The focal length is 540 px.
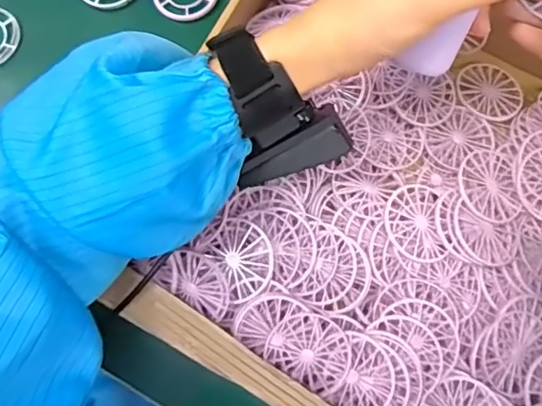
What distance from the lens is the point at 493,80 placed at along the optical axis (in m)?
0.41

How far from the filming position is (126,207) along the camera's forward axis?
0.26 m

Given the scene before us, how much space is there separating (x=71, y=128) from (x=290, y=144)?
0.12m

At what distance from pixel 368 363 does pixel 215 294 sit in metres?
0.10

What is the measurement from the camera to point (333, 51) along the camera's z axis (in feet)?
0.84

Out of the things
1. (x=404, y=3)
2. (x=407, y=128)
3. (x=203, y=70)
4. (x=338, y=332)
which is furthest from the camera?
(x=407, y=128)

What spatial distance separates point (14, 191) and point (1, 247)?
0.087 feet

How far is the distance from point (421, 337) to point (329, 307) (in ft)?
0.19

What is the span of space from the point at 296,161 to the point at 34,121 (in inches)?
5.55

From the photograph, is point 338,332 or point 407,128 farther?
point 407,128

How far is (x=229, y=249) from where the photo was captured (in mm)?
359

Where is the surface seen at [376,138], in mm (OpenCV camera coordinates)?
(76, -49, 388)

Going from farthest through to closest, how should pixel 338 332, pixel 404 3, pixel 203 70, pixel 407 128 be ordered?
pixel 407 128, pixel 338 332, pixel 203 70, pixel 404 3

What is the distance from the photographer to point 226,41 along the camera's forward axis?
27.8 cm

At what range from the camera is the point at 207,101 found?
0.26 m

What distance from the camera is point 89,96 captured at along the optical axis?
256 millimetres

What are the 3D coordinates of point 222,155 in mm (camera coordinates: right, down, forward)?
(-25, -26, 280)

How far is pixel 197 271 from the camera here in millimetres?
351

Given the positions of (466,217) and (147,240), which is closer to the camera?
(147,240)

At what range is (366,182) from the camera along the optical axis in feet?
1.24

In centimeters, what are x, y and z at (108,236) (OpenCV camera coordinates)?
(-7.9, 1.4, 27.8)

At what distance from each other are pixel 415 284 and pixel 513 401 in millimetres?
92
